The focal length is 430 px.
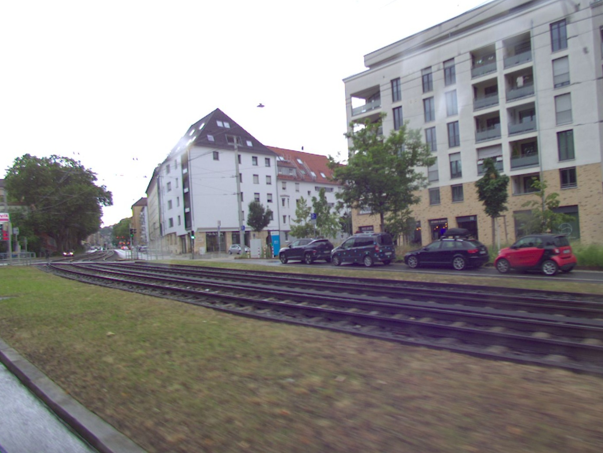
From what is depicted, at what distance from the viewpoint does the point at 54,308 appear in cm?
924

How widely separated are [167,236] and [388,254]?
65758 millimetres

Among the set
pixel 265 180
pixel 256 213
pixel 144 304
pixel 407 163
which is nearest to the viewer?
pixel 144 304

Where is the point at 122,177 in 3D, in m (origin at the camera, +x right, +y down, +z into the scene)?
(-10.47, -2.76, 26.72)

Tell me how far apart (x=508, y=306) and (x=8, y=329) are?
880cm

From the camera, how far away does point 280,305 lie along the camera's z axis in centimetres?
1022

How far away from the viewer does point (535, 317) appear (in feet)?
22.8

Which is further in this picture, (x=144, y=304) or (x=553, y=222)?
(x=553, y=222)

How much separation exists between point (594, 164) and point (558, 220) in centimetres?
910

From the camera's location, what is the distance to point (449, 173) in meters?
40.2

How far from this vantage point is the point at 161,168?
82.7 m

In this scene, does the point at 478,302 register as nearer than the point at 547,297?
Yes

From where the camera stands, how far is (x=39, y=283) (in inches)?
648

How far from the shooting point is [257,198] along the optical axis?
75.6 meters

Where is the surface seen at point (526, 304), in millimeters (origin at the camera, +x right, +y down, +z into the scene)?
(4997, 1673, 9200)

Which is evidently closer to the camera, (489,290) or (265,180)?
(489,290)

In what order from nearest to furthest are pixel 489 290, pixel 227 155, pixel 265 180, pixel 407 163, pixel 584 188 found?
pixel 489 290 < pixel 407 163 < pixel 584 188 < pixel 227 155 < pixel 265 180

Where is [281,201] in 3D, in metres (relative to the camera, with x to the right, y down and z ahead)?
(-3.34, -4.35, 78.84)

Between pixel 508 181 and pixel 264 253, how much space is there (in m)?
22.7

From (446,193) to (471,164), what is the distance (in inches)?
137

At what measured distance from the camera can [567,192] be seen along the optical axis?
32.9 meters

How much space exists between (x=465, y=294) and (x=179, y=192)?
2700 inches

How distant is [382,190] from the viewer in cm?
2569
